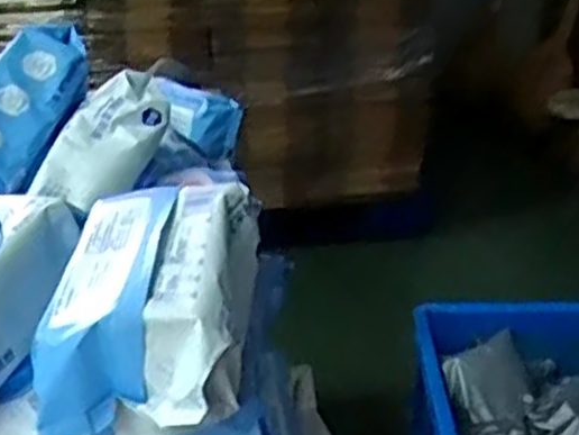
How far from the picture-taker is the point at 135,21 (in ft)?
5.484

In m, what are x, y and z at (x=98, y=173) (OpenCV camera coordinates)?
(-0.146, -0.033, 0.652)

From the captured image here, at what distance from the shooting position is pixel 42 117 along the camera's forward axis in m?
0.666

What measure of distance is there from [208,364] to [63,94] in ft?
1.117

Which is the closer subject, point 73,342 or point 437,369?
point 73,342

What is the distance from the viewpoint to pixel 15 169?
0.641 meters

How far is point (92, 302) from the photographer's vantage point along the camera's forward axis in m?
0.455

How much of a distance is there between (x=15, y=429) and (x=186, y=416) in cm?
12.2

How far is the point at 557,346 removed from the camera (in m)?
1.399

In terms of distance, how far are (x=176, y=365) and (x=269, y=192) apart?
173.6 centimetres

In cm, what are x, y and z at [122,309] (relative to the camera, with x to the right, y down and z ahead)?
(-8.4, 4.7, 43.3)

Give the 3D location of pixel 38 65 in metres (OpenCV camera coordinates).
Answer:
(-0.200, -0.121, 0.682)

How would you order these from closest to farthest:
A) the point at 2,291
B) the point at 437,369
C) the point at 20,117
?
1. the point at 2,291
2. the point at 20,117
3. the point at 437,369

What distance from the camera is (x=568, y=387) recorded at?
1.199 metres

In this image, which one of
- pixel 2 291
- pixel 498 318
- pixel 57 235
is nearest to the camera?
pixel 2 291

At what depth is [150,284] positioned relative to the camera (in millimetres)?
450

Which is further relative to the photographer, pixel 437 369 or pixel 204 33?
pixel 204 33

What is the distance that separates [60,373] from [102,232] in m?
0.102

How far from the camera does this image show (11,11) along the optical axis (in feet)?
5.984

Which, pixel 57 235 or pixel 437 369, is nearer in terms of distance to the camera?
pixel 57 235

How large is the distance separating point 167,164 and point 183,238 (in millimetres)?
346

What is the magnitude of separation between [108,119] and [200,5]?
1.207m

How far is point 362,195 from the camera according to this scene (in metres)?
2.114
